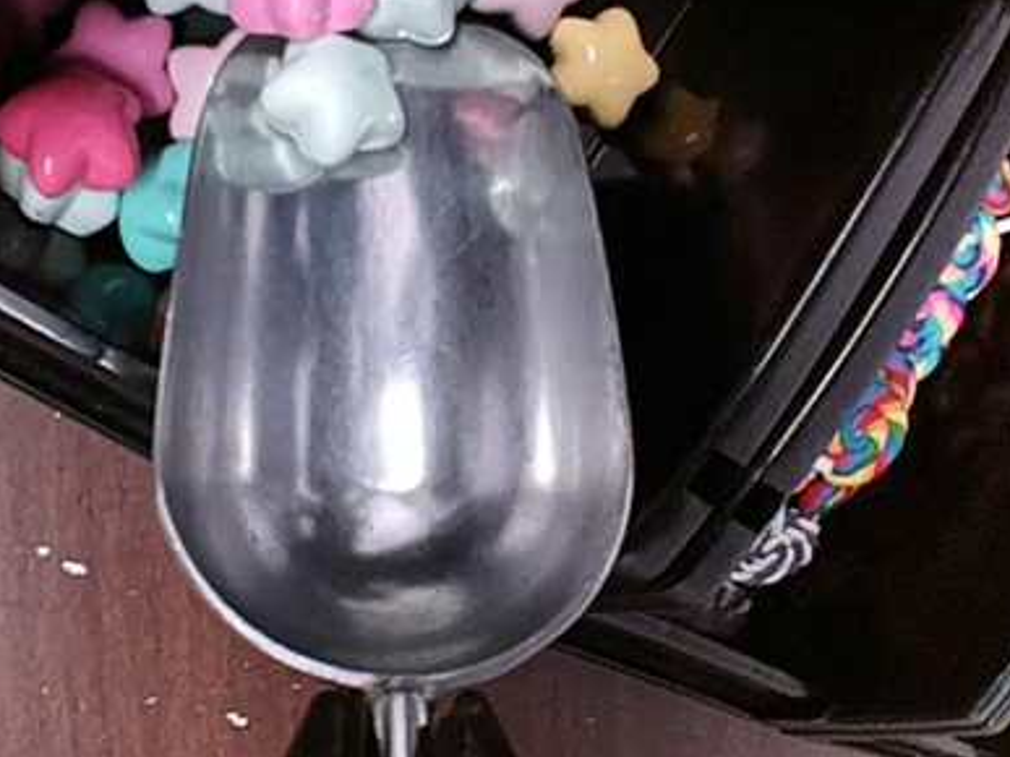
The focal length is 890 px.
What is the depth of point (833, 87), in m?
0.123
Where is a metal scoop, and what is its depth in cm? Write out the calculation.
Location: (392, 452)
Endpoints: (157, 472), (629, 443)
Apparent span = √((629 − 157)² + (472 − 443)²) = 473 px
True span ≈ 5.5 cm
Depth = focal length × true span ÷ apparent span = 890 × 5.5 ÷ 473 = 10.3 cm
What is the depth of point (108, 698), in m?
0.165
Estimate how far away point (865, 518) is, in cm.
20.6
